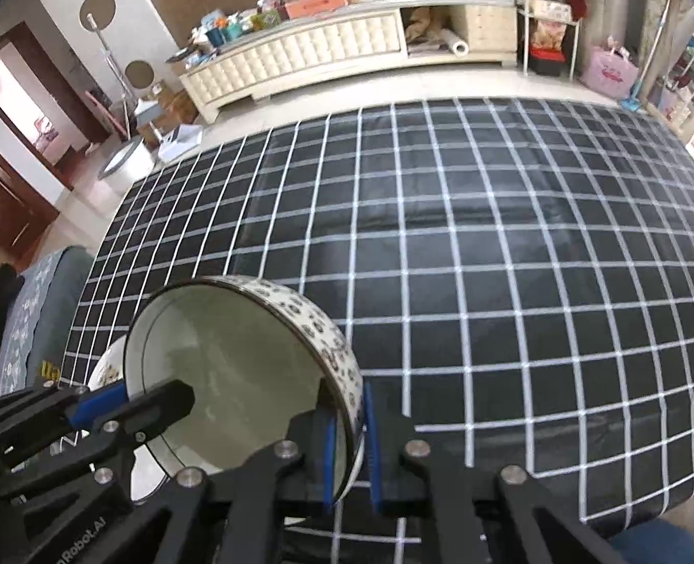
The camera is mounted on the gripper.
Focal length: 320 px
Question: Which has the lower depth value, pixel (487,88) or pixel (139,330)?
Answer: Pixel (139,330).

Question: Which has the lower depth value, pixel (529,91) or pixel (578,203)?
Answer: Pixel (578,203).

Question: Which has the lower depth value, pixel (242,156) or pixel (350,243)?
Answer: Pixel (350,243).

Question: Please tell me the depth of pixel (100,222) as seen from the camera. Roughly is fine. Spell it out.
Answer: One thousand four hundred twenty-four millimetres.

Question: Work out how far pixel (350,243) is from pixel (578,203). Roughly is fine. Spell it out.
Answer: Two hundred seventy-one millimetres.

